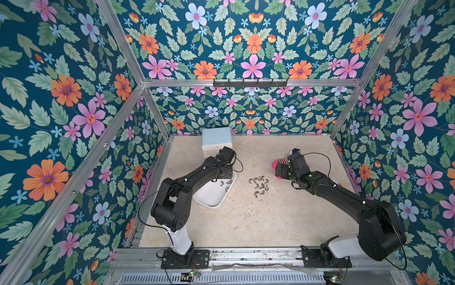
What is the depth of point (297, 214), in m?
0.887
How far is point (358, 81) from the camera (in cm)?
93.7
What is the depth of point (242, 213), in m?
0.883
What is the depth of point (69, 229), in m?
0.580
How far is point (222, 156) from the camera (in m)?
0.751
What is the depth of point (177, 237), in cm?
55.8
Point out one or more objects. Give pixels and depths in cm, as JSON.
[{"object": "black hook rail", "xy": [272, 83], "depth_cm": 93.4}]
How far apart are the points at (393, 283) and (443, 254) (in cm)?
22.9
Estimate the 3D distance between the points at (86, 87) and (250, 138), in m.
0.871
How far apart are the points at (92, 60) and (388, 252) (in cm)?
112.3
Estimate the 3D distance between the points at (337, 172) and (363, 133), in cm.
25.6
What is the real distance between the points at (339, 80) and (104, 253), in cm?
139.4
